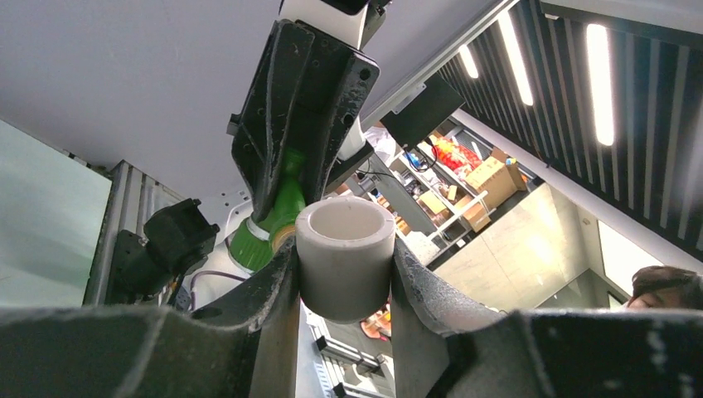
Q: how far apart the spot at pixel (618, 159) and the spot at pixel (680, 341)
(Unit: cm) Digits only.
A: 391.9
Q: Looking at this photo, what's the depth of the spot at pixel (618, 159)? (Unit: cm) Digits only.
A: 315.9
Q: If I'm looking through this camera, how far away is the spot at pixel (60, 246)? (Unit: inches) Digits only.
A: 18.4
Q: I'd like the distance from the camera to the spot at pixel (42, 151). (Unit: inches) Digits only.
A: 21.9
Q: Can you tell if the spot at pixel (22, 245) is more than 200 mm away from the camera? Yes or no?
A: yes
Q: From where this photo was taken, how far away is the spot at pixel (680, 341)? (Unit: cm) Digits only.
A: 3.2
